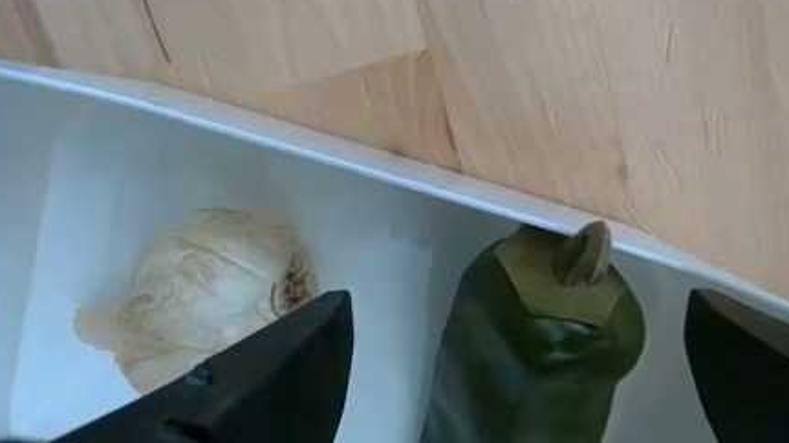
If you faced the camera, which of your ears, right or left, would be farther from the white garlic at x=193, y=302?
Left

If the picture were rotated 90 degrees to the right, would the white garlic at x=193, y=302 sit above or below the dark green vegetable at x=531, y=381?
Above

